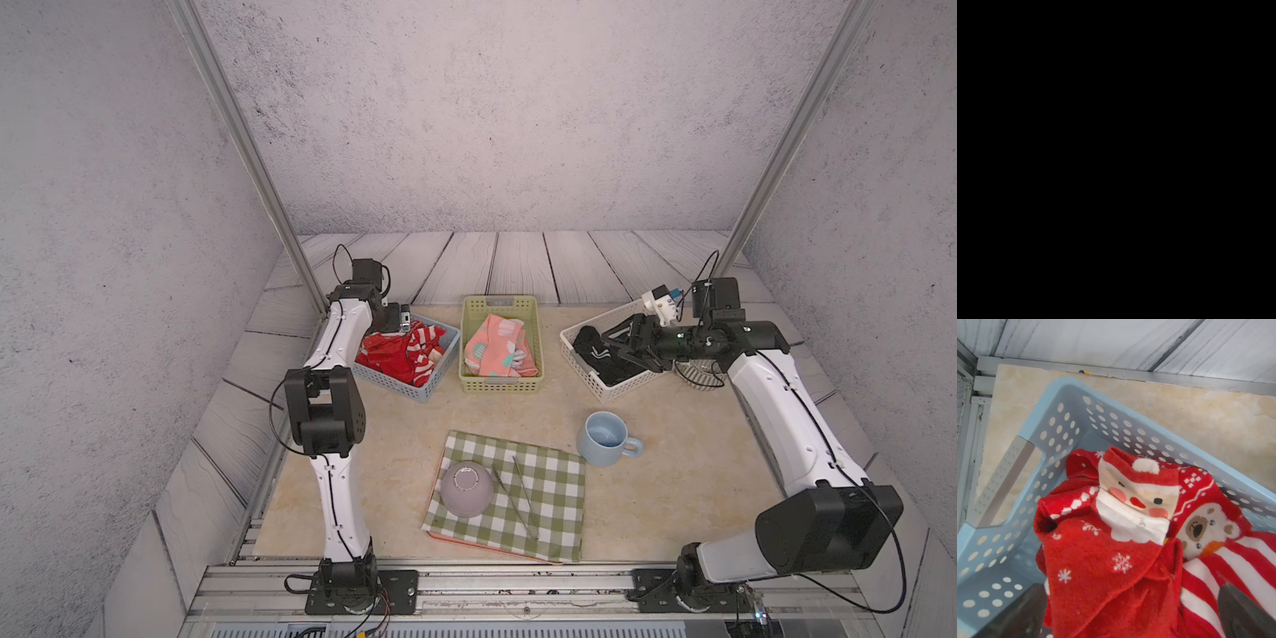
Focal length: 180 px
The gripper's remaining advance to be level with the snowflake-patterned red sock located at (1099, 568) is 3.4 cm.
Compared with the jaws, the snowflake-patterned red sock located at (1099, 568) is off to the left.
